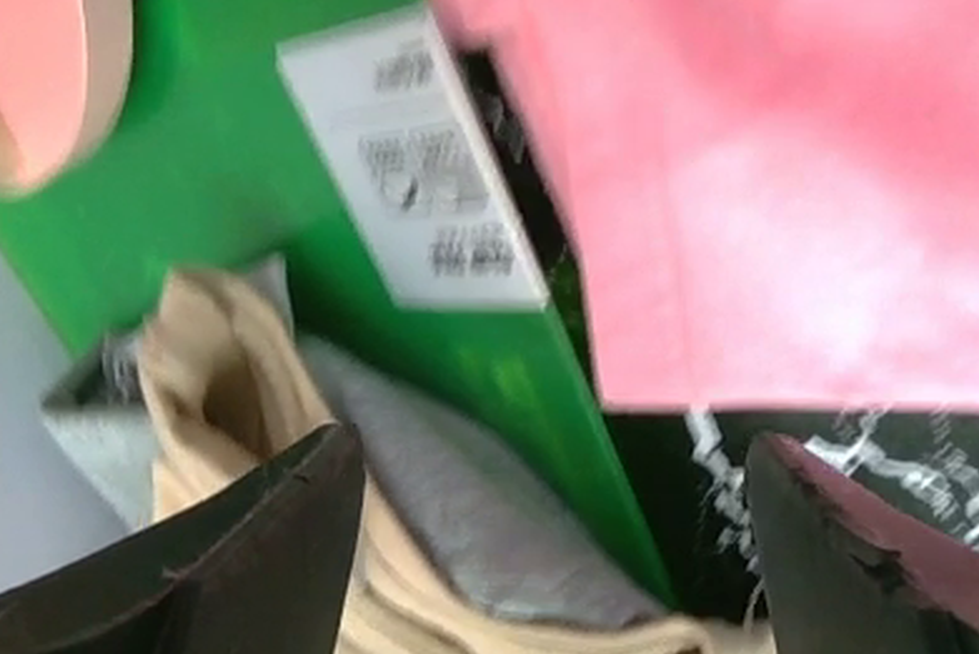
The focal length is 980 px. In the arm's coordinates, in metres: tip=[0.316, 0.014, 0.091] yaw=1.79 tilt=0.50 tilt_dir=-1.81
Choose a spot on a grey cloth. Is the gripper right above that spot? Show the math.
Grey cloth: at (439, 514)
Going straight down, the gripper lands at: (715, 221)
Offset right in the picture: about -0.050 m
Offset up in the picture: about -0.075 m
Picture right, in the arm's axes = (cos(yaw), sin(yaw)) = (cos(1.79), sin(1.79)) = (-0.217, 0.976)
Picture up, in the arm's axes = (-sin(yaw), cos(yaw)) = (-0.976, -0.217)
Move = offset right * picture right + offset up * picture up = -0.050 * (-0.217, 0.976) + (-0.075) * (-0.976, -0.217) = (0.084, -0.033) m
Goal = tip + move = (0.316, 0.014) + (0.084, -0.033) = (0.400, -0.019) m
Length of the move = sqrt(0.084^2 + (-0.033)^2) = 0.090 m
Lined up (within 0.02 m)? 0.090 >= 0.02, so no
